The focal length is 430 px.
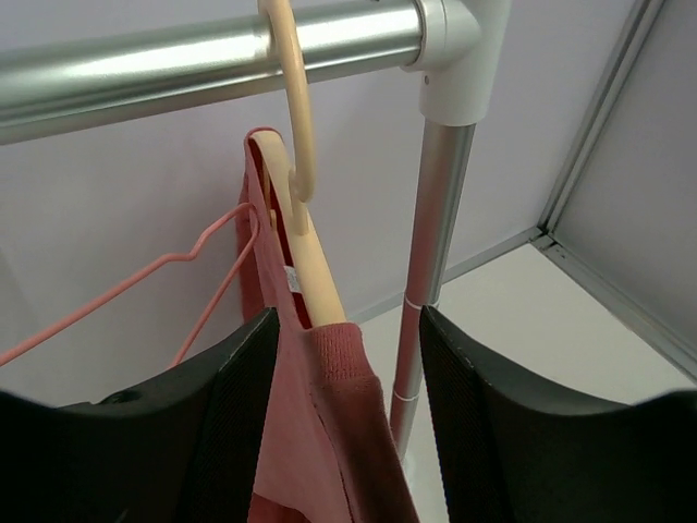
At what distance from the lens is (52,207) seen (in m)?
0.346

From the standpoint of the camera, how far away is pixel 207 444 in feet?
0.261

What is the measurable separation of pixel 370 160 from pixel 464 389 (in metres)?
0.436

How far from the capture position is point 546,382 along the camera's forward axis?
3.36 inches

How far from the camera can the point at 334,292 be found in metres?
0.159

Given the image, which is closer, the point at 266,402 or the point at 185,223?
the point at 266,402

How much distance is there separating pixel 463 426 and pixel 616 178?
77.5 cm

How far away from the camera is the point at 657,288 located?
73.0 cm

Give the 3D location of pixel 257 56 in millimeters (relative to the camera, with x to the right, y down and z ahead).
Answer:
(-26, -56, 114)

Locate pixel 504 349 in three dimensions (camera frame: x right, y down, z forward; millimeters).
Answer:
(243, 134, 675)

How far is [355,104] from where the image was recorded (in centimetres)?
44.0

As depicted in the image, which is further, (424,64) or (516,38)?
(516,38)

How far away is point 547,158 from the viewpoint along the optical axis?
0.725 meters

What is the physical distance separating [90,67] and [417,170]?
48.8 centimetres

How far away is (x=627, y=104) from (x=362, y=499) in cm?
74.8

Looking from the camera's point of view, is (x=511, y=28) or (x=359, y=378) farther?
(x=511, y=28)

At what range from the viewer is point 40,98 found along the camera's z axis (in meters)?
0.100
